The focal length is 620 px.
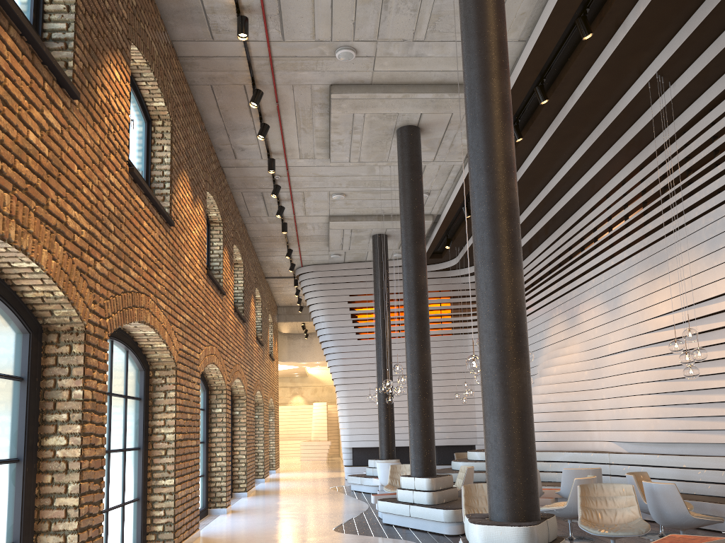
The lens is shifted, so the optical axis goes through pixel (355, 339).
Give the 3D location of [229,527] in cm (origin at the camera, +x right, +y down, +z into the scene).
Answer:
(-187, 282, 932)

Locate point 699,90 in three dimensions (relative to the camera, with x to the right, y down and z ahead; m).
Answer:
(4.24, -3.06, 7.68)

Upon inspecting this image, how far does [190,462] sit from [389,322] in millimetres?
7410

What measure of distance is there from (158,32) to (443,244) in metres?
10.3

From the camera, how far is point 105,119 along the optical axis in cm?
521

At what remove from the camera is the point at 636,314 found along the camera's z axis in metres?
9.54

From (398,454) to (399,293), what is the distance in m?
4.67

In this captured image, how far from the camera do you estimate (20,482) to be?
14.2 feet

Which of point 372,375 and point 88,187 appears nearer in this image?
point 88,187

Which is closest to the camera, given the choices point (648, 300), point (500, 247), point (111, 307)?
point (500, 247)

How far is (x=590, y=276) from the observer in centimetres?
1116

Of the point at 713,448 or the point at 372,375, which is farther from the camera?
the point at 372,375

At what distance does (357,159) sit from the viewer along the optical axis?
10.7 m

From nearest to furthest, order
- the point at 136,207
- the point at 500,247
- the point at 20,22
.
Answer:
the point at 20,22
the point at 500,247
the point at 136,207

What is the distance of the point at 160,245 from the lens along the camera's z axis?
6913 millimetres

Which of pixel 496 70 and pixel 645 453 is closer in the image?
pixel 496 70

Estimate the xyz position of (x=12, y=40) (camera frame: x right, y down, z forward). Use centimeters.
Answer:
(-200, -175, 365)

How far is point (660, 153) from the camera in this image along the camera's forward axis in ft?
29.4

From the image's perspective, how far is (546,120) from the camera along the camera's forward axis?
9.44m

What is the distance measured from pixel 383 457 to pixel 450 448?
3892mm

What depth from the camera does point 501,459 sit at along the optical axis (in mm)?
4553

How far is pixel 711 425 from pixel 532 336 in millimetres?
6174

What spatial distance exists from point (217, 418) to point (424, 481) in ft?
14.1
